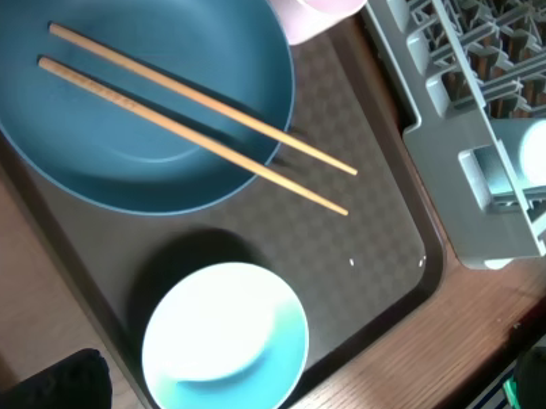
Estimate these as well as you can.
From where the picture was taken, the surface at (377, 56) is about 42 cm away.
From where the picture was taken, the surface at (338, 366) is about 39 cm away.
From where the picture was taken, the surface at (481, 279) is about 46 cm away.
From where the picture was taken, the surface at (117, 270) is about 34 cm away.
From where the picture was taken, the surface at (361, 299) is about 40 cm away.
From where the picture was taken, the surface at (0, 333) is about 31 cm away.
